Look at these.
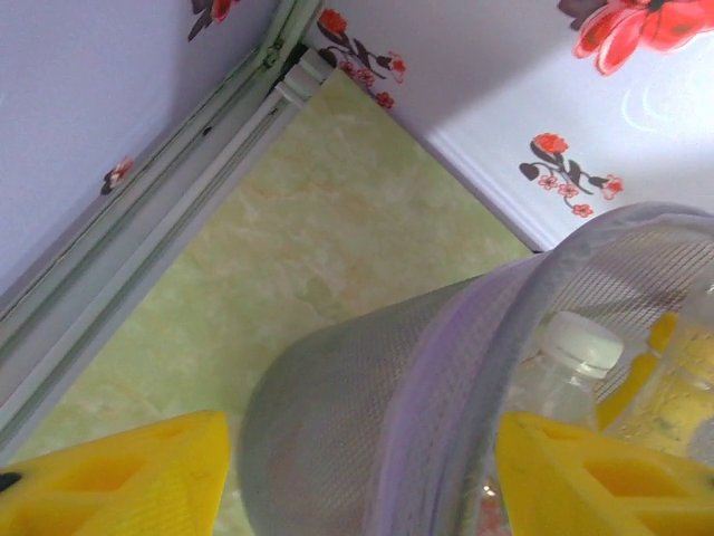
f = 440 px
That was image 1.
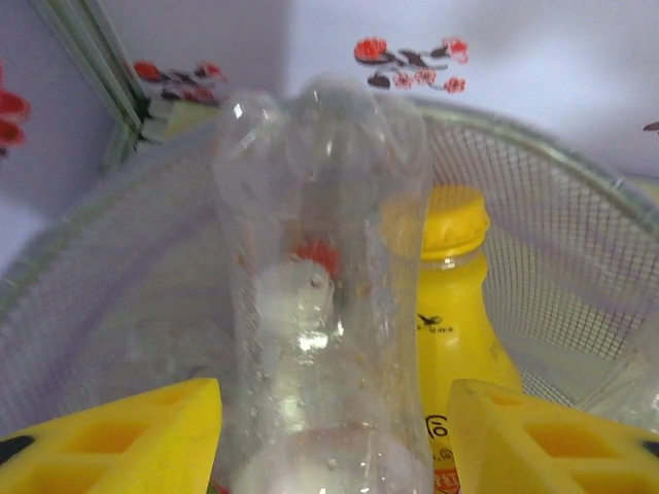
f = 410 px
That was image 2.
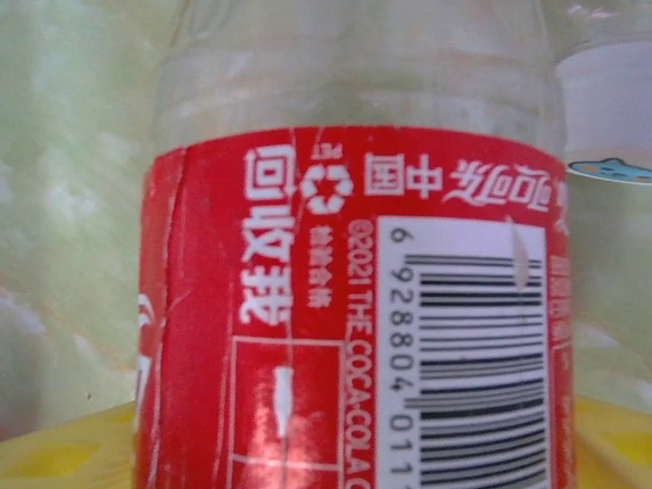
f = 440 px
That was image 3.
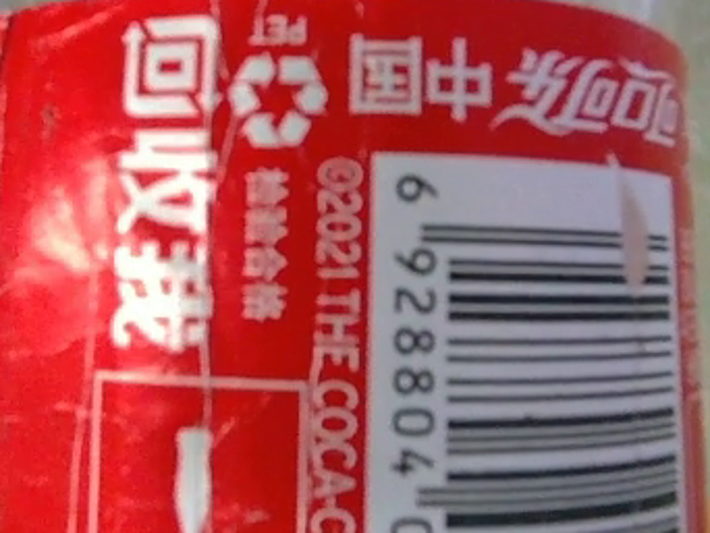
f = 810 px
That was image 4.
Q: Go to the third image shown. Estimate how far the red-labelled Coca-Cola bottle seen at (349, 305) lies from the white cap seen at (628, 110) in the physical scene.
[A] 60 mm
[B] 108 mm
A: [A]
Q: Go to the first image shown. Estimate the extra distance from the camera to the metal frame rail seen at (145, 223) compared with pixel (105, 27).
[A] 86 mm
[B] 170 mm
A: [B]
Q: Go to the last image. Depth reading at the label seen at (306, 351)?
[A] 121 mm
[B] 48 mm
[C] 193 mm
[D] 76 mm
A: [B]
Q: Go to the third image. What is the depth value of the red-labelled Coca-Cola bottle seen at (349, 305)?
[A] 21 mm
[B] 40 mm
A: [B]
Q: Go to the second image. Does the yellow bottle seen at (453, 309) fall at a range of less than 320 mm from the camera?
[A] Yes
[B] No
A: [A]
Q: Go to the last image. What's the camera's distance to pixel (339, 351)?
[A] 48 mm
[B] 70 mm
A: [A]
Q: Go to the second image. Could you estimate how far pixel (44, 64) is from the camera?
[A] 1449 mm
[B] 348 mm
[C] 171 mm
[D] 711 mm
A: [B]
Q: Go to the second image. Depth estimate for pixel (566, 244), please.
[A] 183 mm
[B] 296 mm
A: [A]
